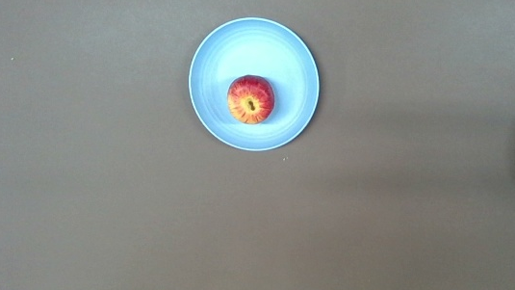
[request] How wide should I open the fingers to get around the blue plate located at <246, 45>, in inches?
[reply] roughly 7.9 in
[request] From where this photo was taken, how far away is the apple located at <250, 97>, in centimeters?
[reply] roughly 53.7 cm
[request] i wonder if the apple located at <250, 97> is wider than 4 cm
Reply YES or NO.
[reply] YES
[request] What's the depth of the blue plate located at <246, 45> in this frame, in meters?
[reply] roughly 0.571 m
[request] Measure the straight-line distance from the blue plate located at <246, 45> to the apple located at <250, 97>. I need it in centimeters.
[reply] roughly 9.5 cm
